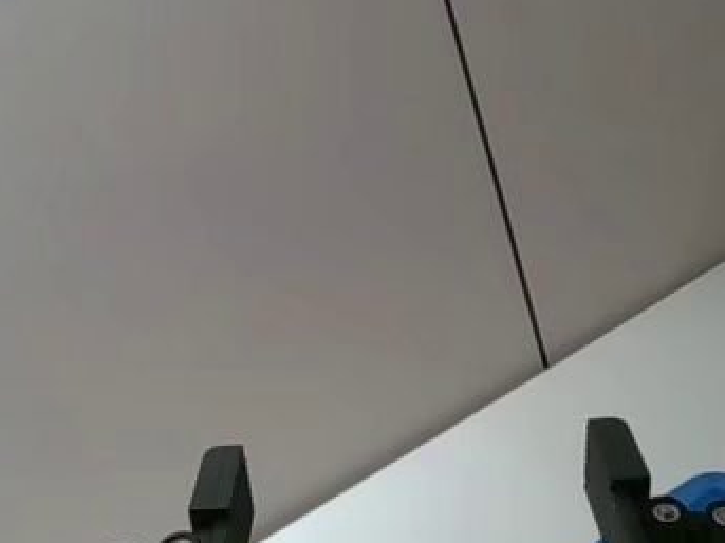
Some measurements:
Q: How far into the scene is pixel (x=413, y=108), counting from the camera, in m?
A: 0.52
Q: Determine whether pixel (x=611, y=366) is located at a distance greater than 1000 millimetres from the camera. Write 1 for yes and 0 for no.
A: 0
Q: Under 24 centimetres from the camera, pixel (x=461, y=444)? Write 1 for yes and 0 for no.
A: 0
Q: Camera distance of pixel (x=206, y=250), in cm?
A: 49
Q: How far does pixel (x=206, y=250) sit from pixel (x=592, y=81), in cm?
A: 30
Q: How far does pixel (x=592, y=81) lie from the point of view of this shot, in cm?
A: 58
